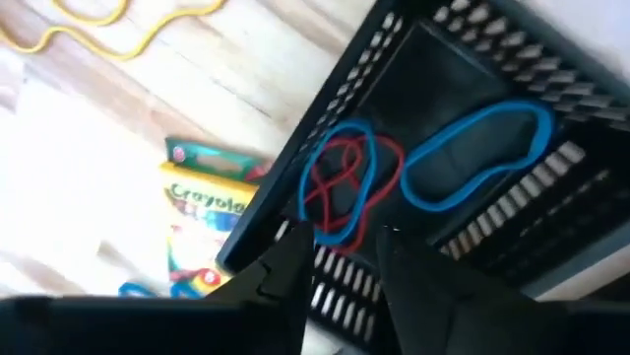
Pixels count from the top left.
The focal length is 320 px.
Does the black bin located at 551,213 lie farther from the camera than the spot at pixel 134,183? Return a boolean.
False
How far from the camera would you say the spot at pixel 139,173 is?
215 mm.
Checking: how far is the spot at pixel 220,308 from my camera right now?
34 mm.
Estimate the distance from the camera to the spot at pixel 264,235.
179 mm.
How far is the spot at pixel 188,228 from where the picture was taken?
213 mm.
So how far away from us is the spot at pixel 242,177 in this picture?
195 mm.
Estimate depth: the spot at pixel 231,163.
193 mm.
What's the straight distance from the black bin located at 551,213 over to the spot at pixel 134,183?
242 mm.
